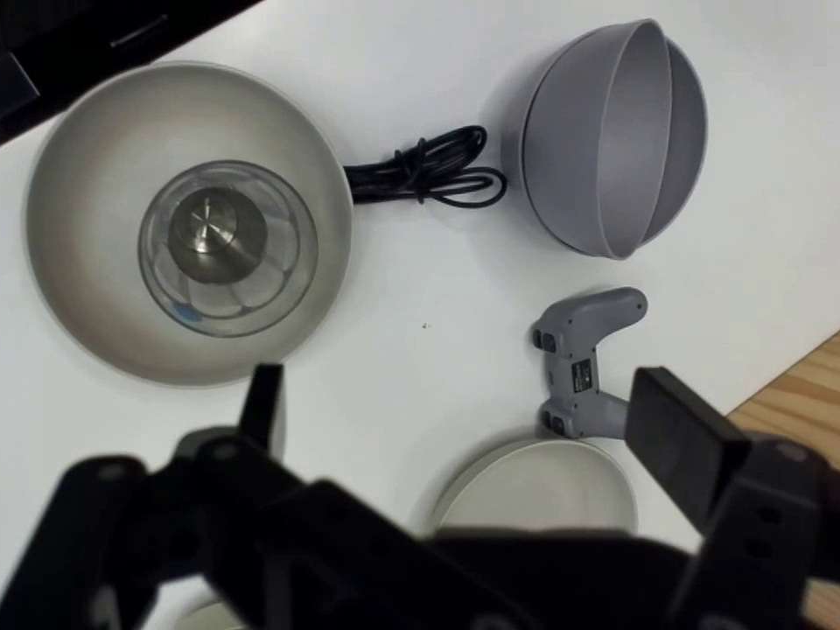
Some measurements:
Before the grasp: does the grey plate near <83, 227> fit within a 540 mm grip aperture? Yes or no?
Yes
Do you think the grey plate near <83, 227> or the white table near <381, 297> is closer to the camera?
The grey plate
